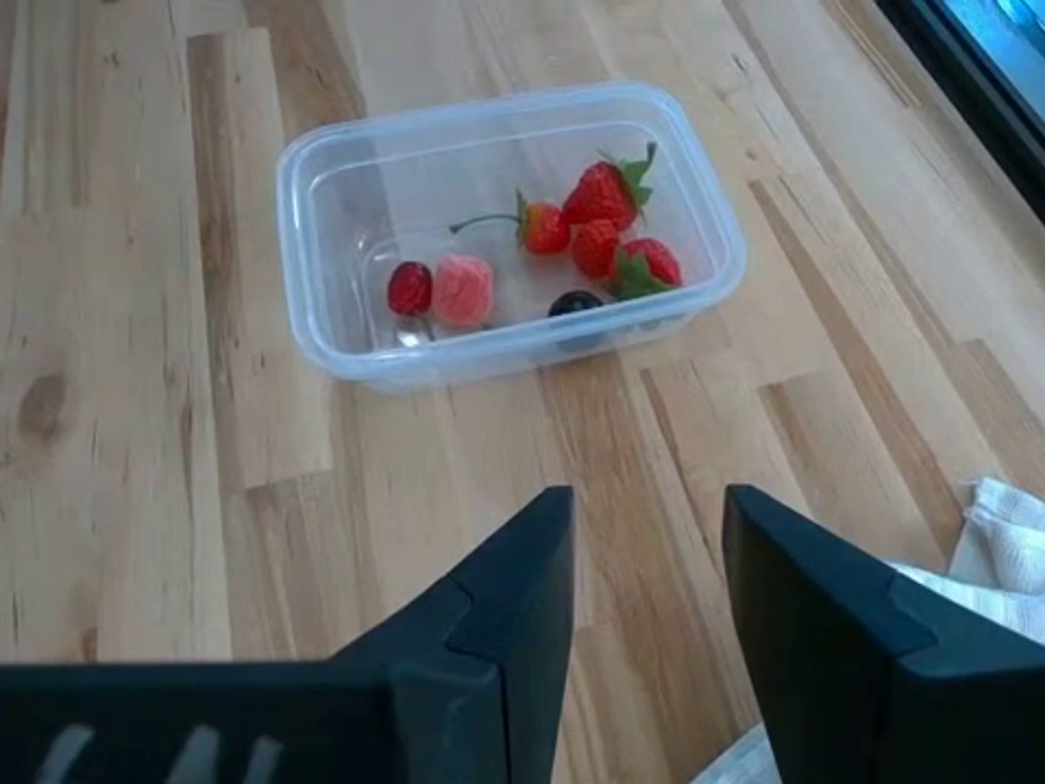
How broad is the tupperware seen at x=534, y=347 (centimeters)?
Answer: Roughly 12.1 cm
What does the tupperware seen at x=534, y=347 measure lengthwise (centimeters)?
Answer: Roughly 18.1 cm
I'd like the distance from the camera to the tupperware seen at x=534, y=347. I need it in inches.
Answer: Roughly 10.5 in
